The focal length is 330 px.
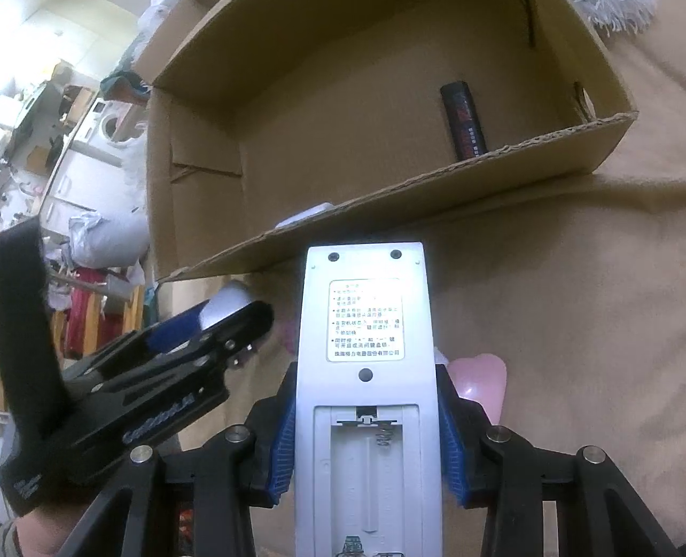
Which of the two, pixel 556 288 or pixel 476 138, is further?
pixel 476 138

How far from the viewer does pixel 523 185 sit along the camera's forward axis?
0.156m

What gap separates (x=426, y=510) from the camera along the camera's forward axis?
79 millimetres

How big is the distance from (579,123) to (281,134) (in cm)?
23.7

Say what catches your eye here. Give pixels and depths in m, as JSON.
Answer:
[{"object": "white remote control", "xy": [369, 379], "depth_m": 0.102}, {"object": "tan blanket", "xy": [639, 320], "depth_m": 0.110}]

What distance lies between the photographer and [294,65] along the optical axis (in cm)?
25.3

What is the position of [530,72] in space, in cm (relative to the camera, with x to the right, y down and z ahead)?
(11.8, -13.7, 15.6)

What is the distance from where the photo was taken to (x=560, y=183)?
149mm

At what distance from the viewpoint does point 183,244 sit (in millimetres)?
236

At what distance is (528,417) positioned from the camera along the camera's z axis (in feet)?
0.437

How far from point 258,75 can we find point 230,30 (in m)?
0.068

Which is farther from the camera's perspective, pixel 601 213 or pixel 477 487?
pixel 601 213

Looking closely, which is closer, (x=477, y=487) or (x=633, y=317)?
(x=477, y=487)

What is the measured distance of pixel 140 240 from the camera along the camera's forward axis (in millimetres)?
1755

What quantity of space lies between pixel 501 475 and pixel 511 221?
14.5cm

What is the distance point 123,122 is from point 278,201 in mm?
882

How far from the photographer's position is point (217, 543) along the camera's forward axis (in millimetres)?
43

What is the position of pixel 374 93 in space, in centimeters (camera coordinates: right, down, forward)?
(2.1, -14.1, 22.0)
